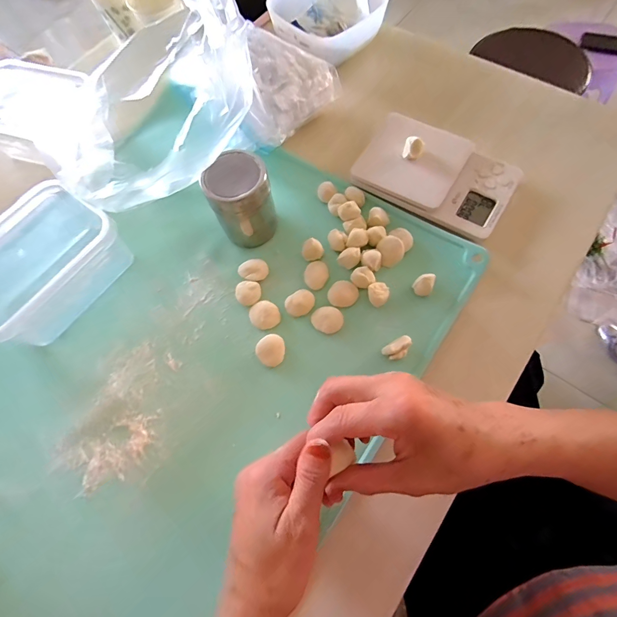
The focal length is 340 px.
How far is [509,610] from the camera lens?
0.381 metres

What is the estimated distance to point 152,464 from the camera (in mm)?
333

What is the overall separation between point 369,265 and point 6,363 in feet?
1.390

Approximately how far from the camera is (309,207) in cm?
42.5

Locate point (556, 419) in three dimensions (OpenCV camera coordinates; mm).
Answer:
(196, 88, 270)

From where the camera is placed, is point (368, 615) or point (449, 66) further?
point (449, 66)

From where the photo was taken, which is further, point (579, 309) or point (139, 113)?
point (579, 309)

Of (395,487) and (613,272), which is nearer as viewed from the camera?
(395,487)

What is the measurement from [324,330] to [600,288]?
4.428 feet

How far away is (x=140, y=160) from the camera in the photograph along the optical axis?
531mm

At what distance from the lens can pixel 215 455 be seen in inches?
13.13

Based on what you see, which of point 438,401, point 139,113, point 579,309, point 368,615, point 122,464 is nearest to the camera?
point 438,401

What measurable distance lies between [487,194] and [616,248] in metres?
1.313

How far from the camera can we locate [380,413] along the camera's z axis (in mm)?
219

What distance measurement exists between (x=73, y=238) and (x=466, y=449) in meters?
0.500

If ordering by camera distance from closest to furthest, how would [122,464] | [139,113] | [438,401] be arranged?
[438,401] < [122,464] < [139,113]

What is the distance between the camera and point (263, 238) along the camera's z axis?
40.8 centimetres

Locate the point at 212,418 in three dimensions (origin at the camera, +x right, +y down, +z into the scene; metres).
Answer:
(-0.098, 0.112, 0.348)

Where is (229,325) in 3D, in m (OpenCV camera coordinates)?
(-0.089, 0.019, 0.383)

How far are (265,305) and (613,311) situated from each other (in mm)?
1441

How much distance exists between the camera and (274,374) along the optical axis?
0.359 meters

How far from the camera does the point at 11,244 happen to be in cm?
40.0

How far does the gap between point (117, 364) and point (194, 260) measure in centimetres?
14.5
